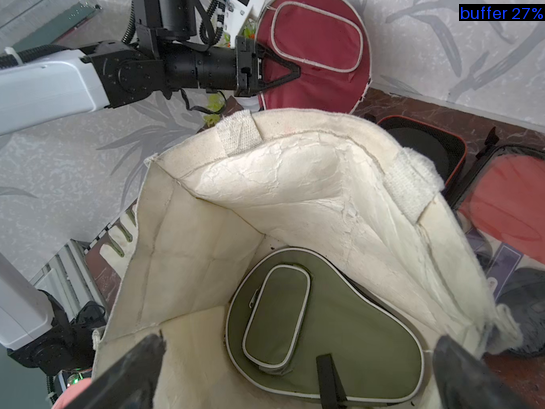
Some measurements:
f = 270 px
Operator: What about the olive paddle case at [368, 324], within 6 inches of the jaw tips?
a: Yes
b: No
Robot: b
